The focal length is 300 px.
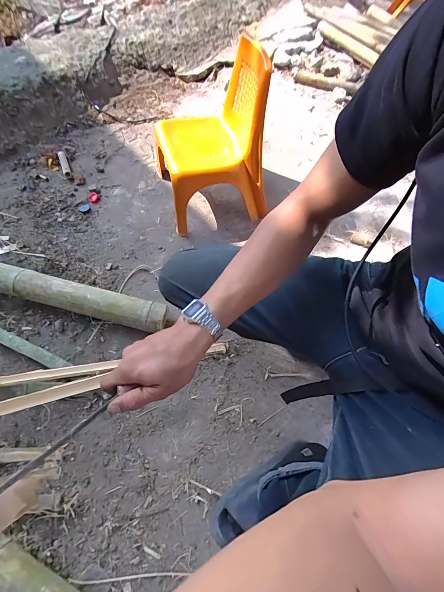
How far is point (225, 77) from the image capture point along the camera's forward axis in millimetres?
1344

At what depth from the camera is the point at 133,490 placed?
674mm

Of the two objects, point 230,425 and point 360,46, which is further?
point 360,46

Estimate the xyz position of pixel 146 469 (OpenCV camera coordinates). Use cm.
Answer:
(-17.4, 39.8, 69.2)

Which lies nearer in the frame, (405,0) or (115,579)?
(115,579)

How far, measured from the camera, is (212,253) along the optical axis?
0.617 metres

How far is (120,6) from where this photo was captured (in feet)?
5.876

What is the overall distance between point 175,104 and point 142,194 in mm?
531

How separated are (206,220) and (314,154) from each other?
0.532m

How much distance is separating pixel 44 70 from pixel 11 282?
947 mm

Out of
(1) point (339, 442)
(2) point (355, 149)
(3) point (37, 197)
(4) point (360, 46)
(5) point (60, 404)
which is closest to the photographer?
(2) point (355, 149)

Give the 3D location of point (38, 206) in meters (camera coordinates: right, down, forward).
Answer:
(-0.612, -0.299, 1.008)

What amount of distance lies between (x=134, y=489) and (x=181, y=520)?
0.121 metres

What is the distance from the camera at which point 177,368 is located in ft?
1.223

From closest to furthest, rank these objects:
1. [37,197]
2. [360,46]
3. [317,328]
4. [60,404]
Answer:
[317,328] < [60,404] < [37,197] < [360,46]

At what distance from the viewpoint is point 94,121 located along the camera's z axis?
1.220m

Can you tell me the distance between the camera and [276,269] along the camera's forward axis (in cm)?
42.2

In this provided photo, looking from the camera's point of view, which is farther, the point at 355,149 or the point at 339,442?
the point at 339,442

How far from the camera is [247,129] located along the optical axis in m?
0.850

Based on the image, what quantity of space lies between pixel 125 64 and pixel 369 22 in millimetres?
1211

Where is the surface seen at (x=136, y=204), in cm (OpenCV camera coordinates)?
(-29.5, -31.4, 103.8)

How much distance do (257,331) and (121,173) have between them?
85.3cm

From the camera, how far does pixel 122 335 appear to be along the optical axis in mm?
816
